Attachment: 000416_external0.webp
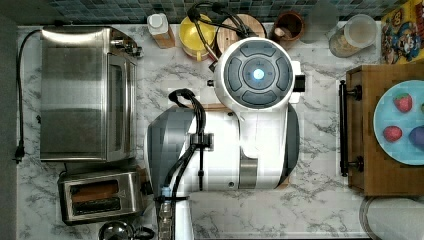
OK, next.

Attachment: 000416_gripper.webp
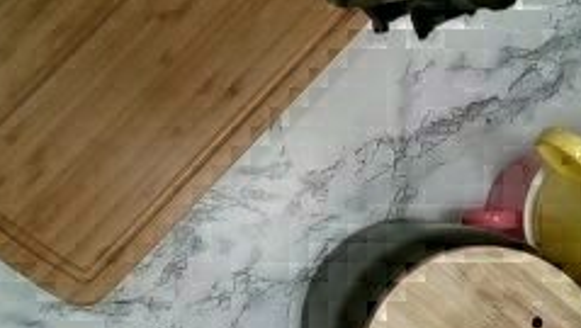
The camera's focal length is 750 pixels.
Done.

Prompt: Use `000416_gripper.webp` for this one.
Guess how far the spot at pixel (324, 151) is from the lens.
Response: 560mm

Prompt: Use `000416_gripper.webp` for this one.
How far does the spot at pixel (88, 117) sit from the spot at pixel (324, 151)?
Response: 173mm

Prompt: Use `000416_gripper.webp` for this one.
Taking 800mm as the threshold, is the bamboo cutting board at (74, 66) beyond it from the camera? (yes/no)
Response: no

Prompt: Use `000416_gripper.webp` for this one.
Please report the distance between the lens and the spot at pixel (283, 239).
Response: 554mm

